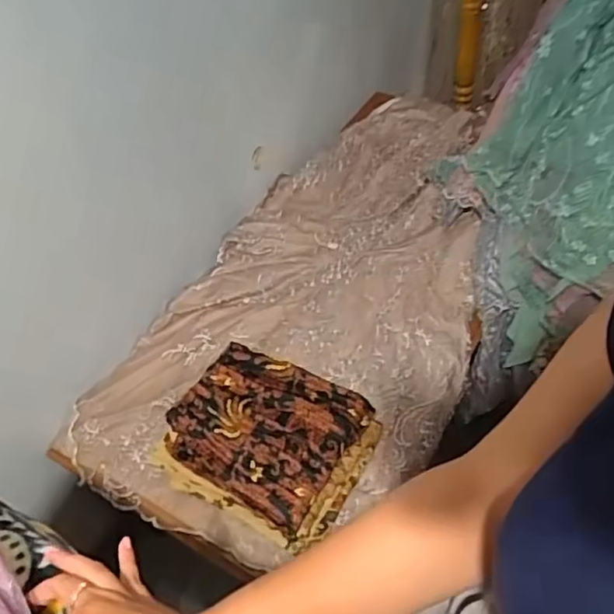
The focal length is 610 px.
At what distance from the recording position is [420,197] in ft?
4.406

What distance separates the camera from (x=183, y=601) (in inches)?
54.64

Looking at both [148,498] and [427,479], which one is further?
[148,498]

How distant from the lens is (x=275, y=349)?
1105 mm

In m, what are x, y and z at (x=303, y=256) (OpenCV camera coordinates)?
(-0.007, -0.103, 1.255)

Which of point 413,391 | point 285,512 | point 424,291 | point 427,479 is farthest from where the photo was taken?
point 424,291

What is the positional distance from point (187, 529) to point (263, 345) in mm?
338

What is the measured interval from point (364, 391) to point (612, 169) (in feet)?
1.821

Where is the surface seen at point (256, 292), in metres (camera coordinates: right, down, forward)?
(-0.100, -0.028, 1.200)

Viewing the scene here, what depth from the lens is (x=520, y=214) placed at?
45.02 inches

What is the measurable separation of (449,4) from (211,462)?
58.99 inches

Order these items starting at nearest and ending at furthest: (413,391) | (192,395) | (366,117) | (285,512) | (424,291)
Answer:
(285,512)
(192,395)
(413,391)
(424,291)
(366,117)

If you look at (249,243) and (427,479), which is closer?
(427,479)

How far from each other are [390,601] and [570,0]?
1175 mm

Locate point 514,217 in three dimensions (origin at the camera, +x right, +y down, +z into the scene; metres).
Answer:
(0.392, -0.169, 1.153)

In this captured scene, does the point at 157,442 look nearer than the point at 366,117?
Yes

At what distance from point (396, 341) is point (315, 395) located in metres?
0.248

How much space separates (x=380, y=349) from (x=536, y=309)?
0.308 meters

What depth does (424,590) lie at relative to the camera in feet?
1.230

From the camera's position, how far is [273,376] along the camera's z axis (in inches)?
37.50

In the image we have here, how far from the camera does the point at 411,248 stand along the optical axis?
1265 millimetres

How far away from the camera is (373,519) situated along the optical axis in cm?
38.3

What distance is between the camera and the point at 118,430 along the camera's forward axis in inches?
41.19
